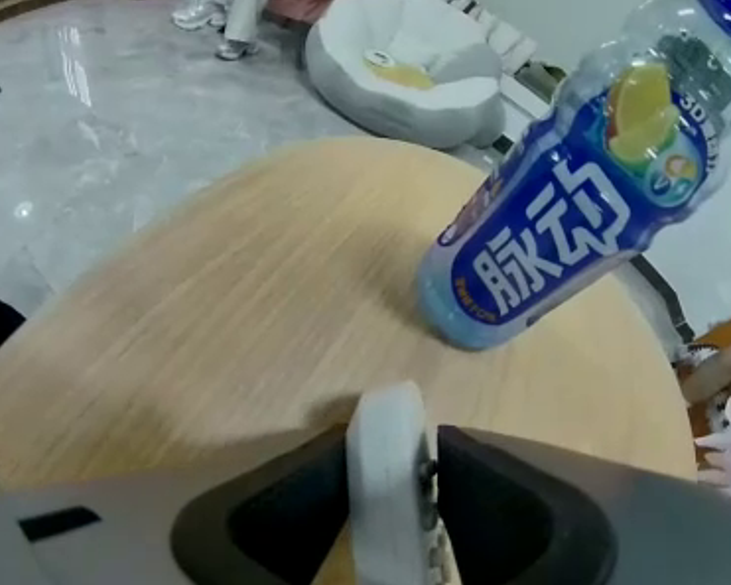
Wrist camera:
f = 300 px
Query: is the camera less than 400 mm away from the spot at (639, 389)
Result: Yes.
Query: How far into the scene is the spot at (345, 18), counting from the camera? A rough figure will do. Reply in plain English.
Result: That's 1030 mm.
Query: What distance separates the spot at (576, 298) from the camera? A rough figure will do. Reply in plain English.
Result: Depth: 228 mm.
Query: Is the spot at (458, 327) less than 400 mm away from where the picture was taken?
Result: Yes.
